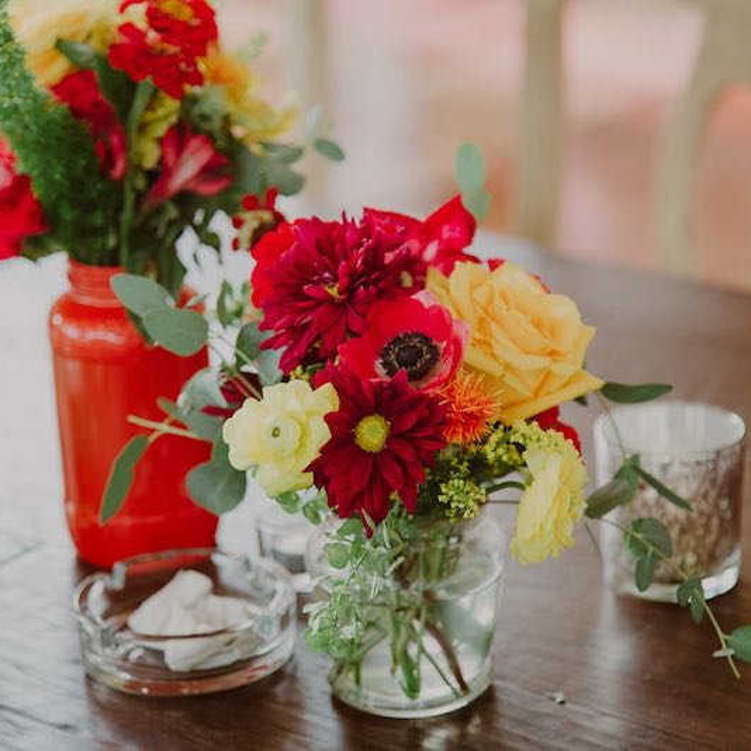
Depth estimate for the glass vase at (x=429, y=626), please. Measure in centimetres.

Roughly 110.3 centimetres from the viewpoint.

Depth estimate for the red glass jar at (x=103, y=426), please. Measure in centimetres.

Roughly 122.3 centimetres from the viewpoint.

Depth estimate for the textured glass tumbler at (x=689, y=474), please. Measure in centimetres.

Roughly 119.7 centimetres from the viewpoint.

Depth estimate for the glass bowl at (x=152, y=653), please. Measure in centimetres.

Roughly 114.0 centimetres from the viewpoint.

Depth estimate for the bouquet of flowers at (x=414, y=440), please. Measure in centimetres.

Roughly 100.7 centimetres from the viewpoint.

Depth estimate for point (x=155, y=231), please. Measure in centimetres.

Roughly 119.9 centimetres from the viewpoint.

